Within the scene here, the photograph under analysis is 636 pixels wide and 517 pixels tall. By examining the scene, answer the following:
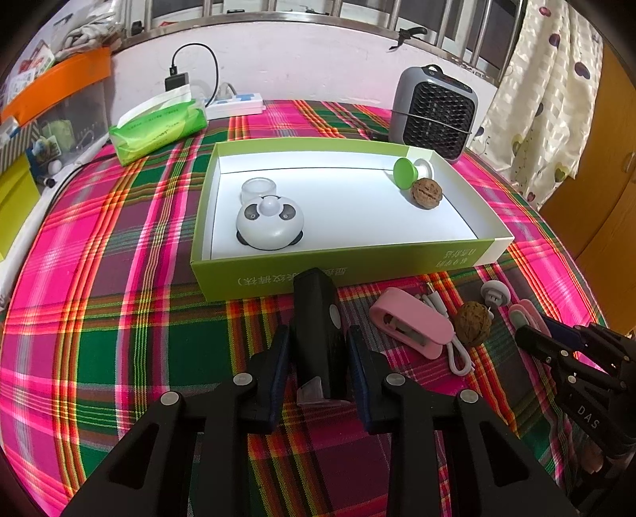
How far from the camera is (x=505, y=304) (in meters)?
0.144

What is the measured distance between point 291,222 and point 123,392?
15.0 centimetres

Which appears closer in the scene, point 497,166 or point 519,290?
point 519,290

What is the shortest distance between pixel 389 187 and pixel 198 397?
236mm

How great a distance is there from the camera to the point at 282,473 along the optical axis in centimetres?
8.4

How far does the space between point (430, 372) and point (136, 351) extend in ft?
0.561

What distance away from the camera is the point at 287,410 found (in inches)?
4.11

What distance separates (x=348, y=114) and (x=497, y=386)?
0.476 metres

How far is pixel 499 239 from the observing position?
0.500ft

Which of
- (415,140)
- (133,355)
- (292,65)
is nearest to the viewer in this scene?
(133,355)

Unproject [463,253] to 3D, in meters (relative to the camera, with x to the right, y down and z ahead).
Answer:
(0.104, -0.013, 0.154)

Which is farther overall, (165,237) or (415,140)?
(415,140)

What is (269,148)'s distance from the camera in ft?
0.671

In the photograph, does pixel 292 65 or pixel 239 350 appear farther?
pixel 292 65

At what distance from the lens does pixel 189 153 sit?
0.241 metres

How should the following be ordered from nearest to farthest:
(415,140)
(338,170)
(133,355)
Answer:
1. (133,355)
2. (338,170)
3. (415,140)

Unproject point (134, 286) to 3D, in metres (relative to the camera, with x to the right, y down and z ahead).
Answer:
(-0.124, 0.011, 0.132)

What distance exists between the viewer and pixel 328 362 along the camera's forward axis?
0.098 metres

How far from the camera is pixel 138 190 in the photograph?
0.192 metres

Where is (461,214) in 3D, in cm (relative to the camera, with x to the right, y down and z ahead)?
(15.1, -5.9, 22.1)

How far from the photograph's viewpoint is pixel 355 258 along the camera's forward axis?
129 millimetres

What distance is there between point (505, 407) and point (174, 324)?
0.709ft

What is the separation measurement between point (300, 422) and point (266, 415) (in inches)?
1.80
